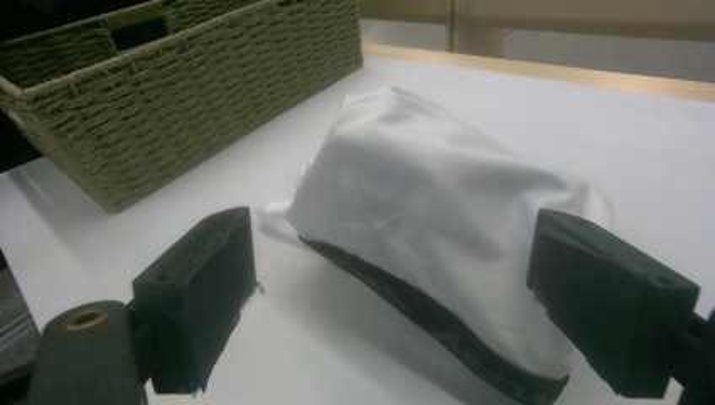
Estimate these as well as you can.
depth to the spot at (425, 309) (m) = 0.18
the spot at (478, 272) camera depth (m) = 0.15
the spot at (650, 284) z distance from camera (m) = 0.07
